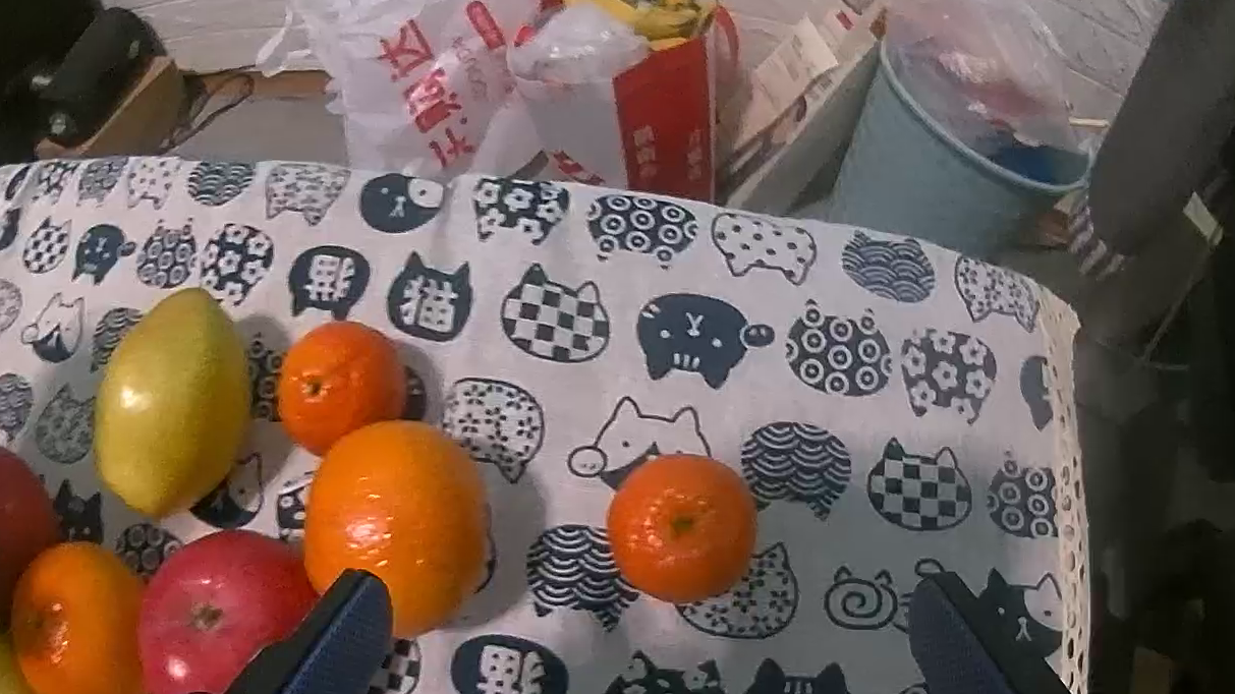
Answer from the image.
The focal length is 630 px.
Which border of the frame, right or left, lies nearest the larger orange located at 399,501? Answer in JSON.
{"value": "left"}

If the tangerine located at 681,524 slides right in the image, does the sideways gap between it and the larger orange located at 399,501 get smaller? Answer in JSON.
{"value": "no"}

